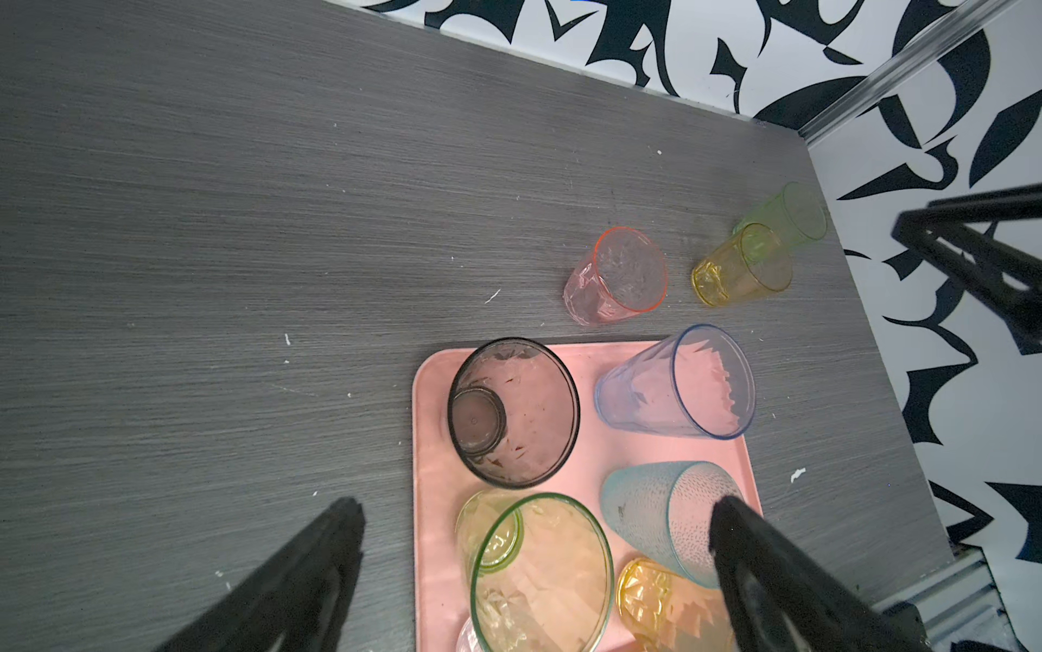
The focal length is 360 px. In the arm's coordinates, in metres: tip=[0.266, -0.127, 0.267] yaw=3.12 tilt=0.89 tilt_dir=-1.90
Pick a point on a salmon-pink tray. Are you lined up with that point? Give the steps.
Salmon-pink tray: pixel (609, 449)
Spot straight below the gripper: (428, 481)
Error right in the picture ≈ 0.184 m
Error up in the picture ≈ 0.024 m
Picture right, in the arm's axes = (cos(yaw), sin(yaw)) = (cos(3.12), sin(3.12)) = (-1.000, 0.022)
Picture up, in the arm's axes = (-sin(yaw), cos(yaw)) = (-0.022, -1.000)
Move = error right × picture right + error up × picture up = 0.184 × (-1.000, 0.022) + 0.024 × (-0.022, -1.000) = (-0.185, -0.020) m
Target = tip + move = (0.266, -0.127) + (-0.185, -0.020) = (0.081, -0.147) m
Distance to move = √((-0.185)² + (-0.020)²) = 0.186 m
Lined up (within 0.02 m)? 0.186 ≥ 0.02, so no
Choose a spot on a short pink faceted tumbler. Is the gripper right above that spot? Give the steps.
Short pink faceted tumbler: pixel (595, 286)
Spot straight below the gripper: (428, 481)
Error right in the picture ≈ 0.131 m
Error up in the picture ≈ 0.157 m
Picture right, in the arm's axes = (cos(yaw), sin(yaw)) = (cos(3.12), sin(3.12)) = (-1.000, 0.022)
Picture up, in the arm's axes = (-sin(yaw), cos(yaw)) = (-0.022, -1.000)
Move = error right × picture right + error up × picture up = 0.131 × (-1.000, 0.022) + 0.157 × (-0.022, -1.000) = (-0.134, -0.154) m
Target = tip + move = (0.266, -0.127) + (-0.134, -0.154) = (0.132, -0.281) m
Distance to move = √((-0.134)² + (-0.154)²) = 0.204 m
Lined up (within 0.02 m)? 0.204 ≥ 0.02, so no
